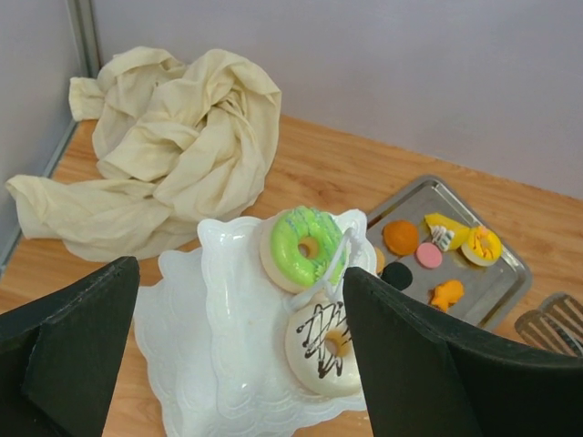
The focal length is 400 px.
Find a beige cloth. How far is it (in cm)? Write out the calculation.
Position in the image: (185, 136)
Edges: (19, 217), (274, 84)
Apparent span = sqrt((274 - 19)^2 + (217 - 84)^2) = 288 px
True span: about 40.8 cm
Depth = focal length * true span / apparent span = 400 * 40.8 / 288 = 56.7 cm
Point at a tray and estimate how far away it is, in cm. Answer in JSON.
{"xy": [496, 284], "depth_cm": 65.8}
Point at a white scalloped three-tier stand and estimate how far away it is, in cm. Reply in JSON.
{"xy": [211, 314], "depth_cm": 28.6}
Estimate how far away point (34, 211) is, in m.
0.536
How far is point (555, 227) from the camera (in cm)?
74.4
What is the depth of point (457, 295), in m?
0.620
